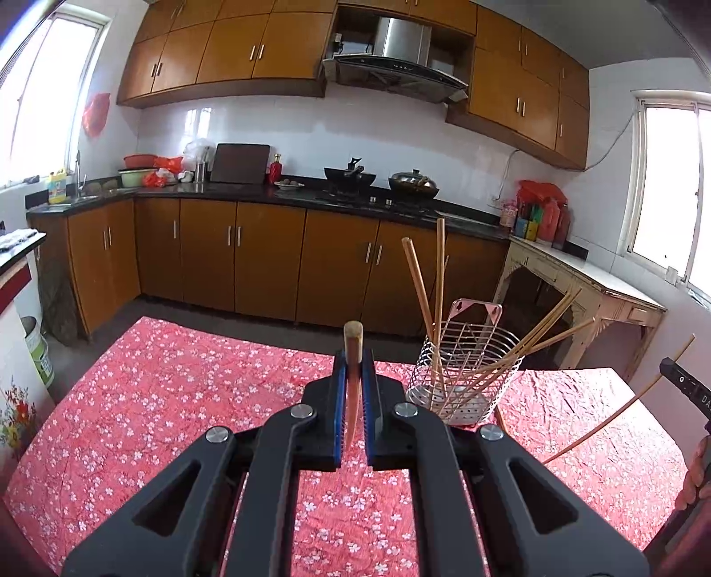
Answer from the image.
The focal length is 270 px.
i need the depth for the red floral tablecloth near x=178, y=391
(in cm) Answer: 31.0 centimeters
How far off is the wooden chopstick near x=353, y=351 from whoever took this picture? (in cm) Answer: 11.3 centimeters
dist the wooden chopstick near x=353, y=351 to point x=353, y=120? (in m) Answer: 1.969 meters
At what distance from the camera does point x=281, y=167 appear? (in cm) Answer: 173.0 centimeters
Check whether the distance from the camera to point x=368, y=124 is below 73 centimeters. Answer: no
